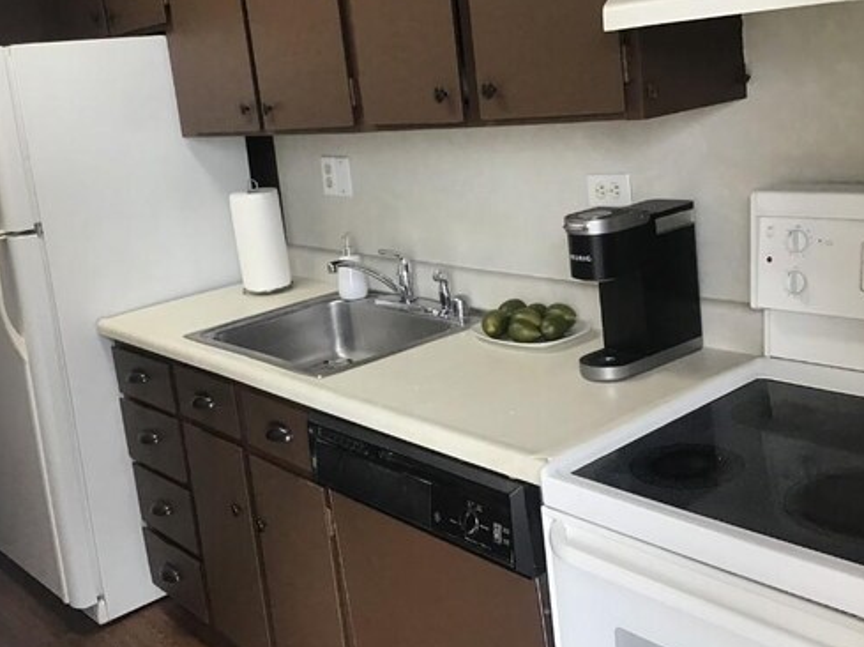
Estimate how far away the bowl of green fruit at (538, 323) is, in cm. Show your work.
Opposite edges: (480, 319), (589, 329)
Real size ≈ 23.3 cm
Size in the image = √((589 − 480)² + (329 − 319)²) = 109 px
Focal length ≈ 1020 px
Distance from the camera = focal length × real size / size in the image = 1020 × 23.3 / 109 = 218.0 cm
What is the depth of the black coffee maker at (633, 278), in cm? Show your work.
Opposite edges: (633, 202), (633, 377)
Real size ≈ 32.2 cm
Size in the image = 377 − 202 = 175 px
Distance from the camera = focal length × real size / size in the image = 1020 × 32.2 / 175 = 187.7 cm
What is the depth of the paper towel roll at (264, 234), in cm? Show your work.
Opposite edges: (252, 188), (269, 294)
Real size ≈ 30.4 cm
Size in the image = √((269 − 252)² + (294 − 188)²) = 107 px
Distance from the camera = focal length × real size / size in the image = 1020 × 30.4 / 107 = 289.8 cm
